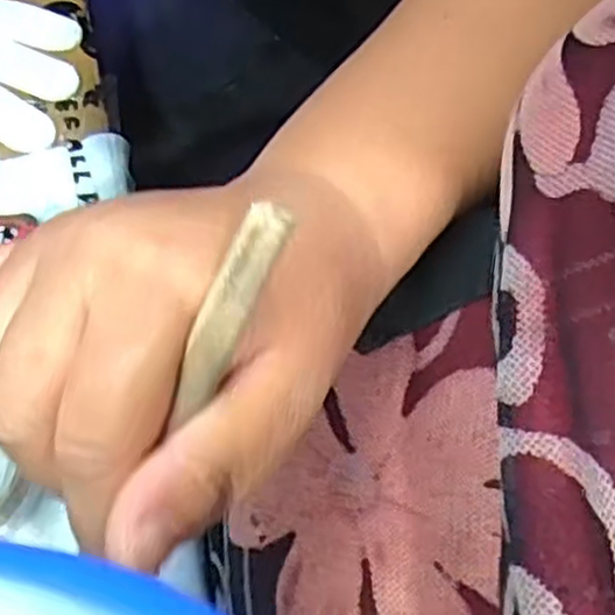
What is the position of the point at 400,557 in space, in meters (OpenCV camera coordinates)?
(0.025, 0.070, 0.260)

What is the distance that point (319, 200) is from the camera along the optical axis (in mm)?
237

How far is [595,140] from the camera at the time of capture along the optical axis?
0.673ft

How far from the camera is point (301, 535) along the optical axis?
0.287m

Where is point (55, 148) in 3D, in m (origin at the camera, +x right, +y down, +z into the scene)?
(-0.146, -0.091, 0.480)

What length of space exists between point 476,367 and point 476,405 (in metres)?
0.012

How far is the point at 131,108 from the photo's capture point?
705 mm

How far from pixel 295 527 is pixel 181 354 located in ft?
0.388

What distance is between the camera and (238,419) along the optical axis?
0.197 m

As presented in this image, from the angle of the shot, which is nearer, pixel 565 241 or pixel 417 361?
pixel 565 241

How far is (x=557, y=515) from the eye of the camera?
190 mm

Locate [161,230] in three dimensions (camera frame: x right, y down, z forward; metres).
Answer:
(-0.034, -0.018, 0.196)

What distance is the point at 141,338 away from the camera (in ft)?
0.615

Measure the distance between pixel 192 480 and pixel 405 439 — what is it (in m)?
0.098

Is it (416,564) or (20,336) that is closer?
(20,336)

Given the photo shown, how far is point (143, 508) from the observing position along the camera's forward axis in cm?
18.1

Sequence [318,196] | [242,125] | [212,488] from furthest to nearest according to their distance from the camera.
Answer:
[242,125], [318,196], [212,488]

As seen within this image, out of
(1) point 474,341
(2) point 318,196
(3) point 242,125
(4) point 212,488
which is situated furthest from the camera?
(3) point 242,125

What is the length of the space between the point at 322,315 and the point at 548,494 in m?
0.065

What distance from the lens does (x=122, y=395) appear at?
0.186 m

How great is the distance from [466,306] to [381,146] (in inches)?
2.22

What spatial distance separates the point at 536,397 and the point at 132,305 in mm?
92

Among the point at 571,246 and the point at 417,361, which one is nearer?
the point at 571,246
